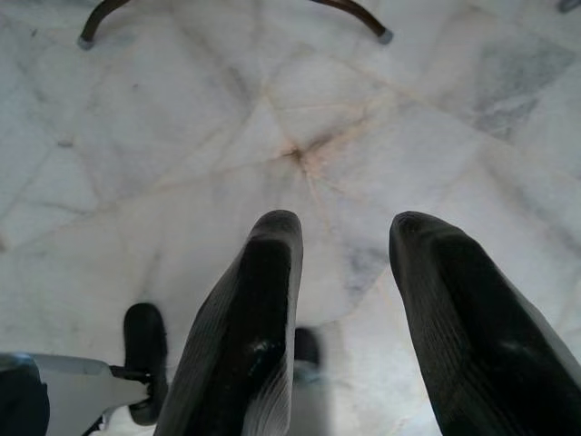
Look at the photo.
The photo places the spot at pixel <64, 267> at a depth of 68.4 cm.
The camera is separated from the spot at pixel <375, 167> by 69.8 cm.
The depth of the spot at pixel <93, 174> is 72.5 cm.
